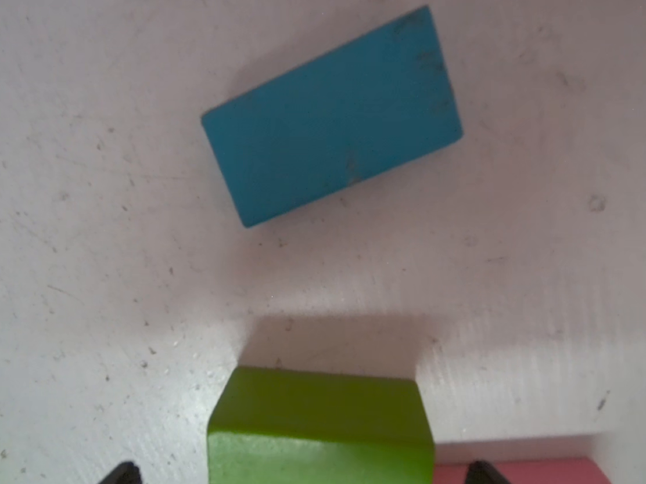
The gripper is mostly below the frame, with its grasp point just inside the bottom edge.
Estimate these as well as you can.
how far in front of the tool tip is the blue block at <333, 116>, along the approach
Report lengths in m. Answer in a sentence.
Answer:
The approach depth from the fingertips to the blue block at <333, 116> is about 0.039 metres.
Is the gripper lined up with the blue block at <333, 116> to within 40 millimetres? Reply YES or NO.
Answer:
NO.
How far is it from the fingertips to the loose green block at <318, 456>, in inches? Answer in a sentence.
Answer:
From the end effector fingertips to the loose green block at <318, 456> it is 0.5 inches.
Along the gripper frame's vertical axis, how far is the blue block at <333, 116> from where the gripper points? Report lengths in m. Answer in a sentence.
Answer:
The TCP, moving up or down in the gripper frame to center on the blue block at <333, 116>, needs to go 0.075 metres up.
